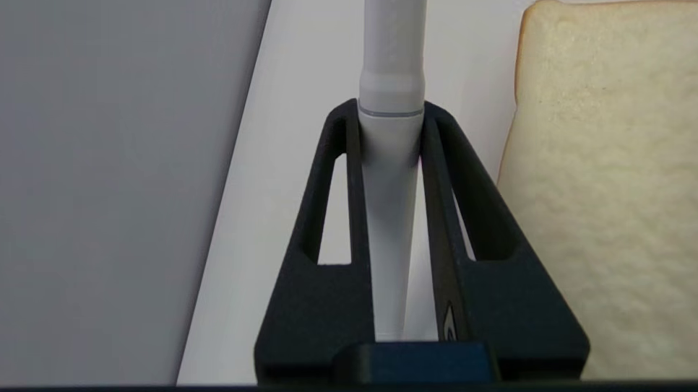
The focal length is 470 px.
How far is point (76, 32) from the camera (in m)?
0.21
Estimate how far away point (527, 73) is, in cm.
16.0
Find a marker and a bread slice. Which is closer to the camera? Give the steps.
Marker: at (390, 104), depth ≈ 11.0 cm
Bread slice: at (657, 174), depth ≈ 13.5 cm
Compare the depths: 11.0 < 13.5
Answer: marker
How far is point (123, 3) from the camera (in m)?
0.22
